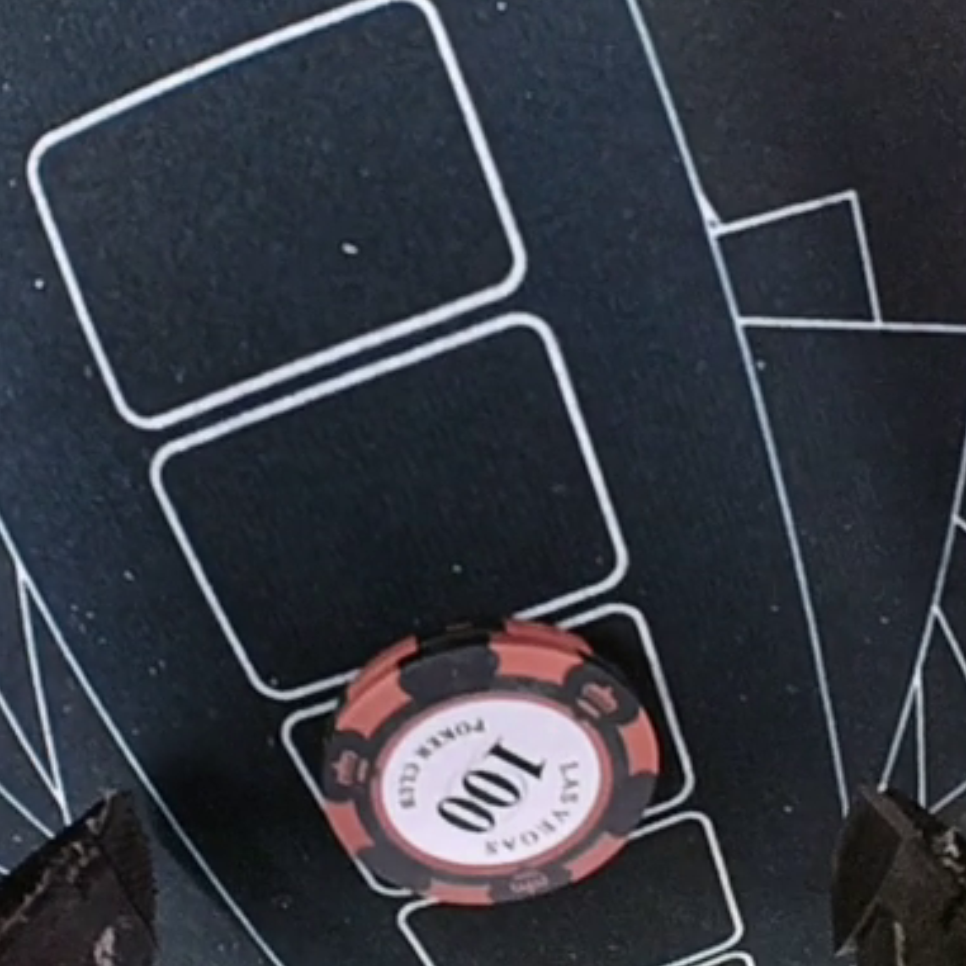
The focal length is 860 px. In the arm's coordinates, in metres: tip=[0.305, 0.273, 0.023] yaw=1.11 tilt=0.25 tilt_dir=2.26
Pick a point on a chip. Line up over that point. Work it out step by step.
Chip: pixel (490, 751)
Spot straight below the gripper: (500, 837)
Error right in the image ≈ -0.001 m
Error up in the image ≈ 0.014 m
Image right, in the arm's axes = (cos(yaw), sin(yaw)) = (cos(1.11), sin(1.11)) = (0.445, 0.896)
Image up, in the arm's axes = (-sin(yaw), cos(yaw)) = (-0.896, 0.445)
Move = error right × image right + error up × image up = -0.001 × (0.445, 0.896) + 0.014 × (-0.896, 0.445) = (-0.013, 0.005) m
New position = tip + move = (0.305, 0.273) + (-0.013, 0.005) = (0.292, 0.278) m
Distance to move = √((-0.013)² + 0.005²) = 0.014 m
Lined up before the move (within 0.02 m)? 0.014 < 0.02, so yes
